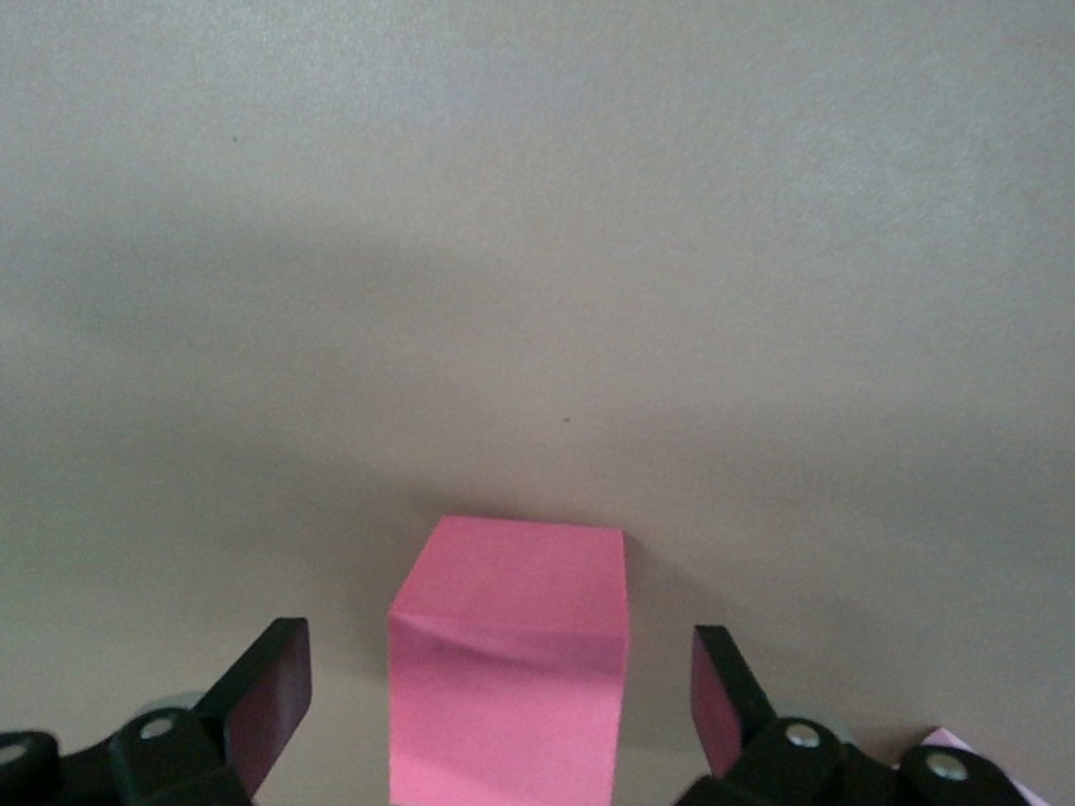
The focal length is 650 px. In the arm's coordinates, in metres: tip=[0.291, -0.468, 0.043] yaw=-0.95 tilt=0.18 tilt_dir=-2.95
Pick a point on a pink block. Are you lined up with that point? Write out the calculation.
Pink block: at (509, 608)
Spot straight below the gripper: (501, 656)
Error right in the image ≈ 0.003 m
Error up in the image ≈ 0.013 m
Image right, in the arm's axes = (cos(yaw), sin(yaw)) = (cos(-0.95), sin(-0.95)) = (0.582, -0.813)
Image up, in the arm's axes = (-sin(yaw), cos(yaw)) = (0.813, 0.582)
Move = error right × image right + error up × image up = 0.003 × (0.582, -0.813) + 0.013 × (0.813, 0.582) = (0.012, 0.005) m
New position = tip + move = (0.291, -0.468) + (0.012, 0.005) = (0.303, -0.463) m
Length of the move = √(0.012² + 0.005²) = 0.013 m
Lined up (within 0.02 m)? 0.013 < 0.02, so yes
